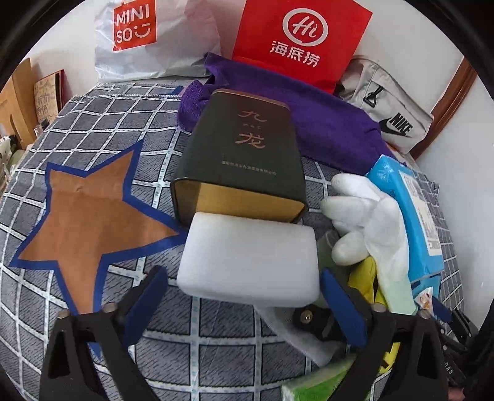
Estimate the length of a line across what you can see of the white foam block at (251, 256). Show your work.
True span ≈ 5.0 cm
Endpoints: (245, 303), (256, 219)
Span in pixels = sqrt((256 - 245)^2 + (303 - 219)^2) = 85 px
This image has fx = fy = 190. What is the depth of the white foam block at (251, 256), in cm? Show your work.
Distance from the camera = focal length * true span / span in pixels = 190 * 5.0 / 85 = 11.2 cm
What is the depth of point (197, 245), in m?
0.10
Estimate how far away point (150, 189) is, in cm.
14.8
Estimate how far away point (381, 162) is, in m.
0.19
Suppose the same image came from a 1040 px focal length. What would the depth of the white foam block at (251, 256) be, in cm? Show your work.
Distance from the camera = focal length * true span / span in pixels = 1040 * 5.0 / 85 = 61.2 cm
